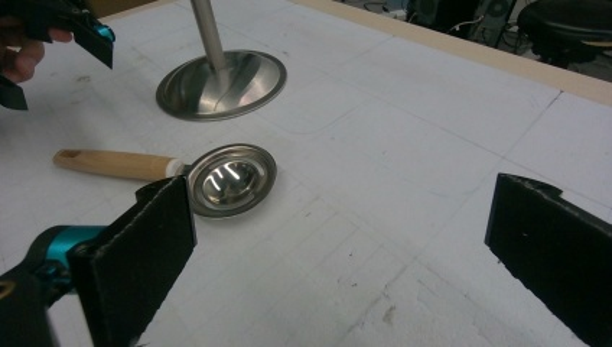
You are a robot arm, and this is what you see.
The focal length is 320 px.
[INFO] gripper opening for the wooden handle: 2 cm
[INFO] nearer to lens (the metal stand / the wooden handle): the wooden handle
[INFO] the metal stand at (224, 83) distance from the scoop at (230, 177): 15 cm
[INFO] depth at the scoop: 24 cm
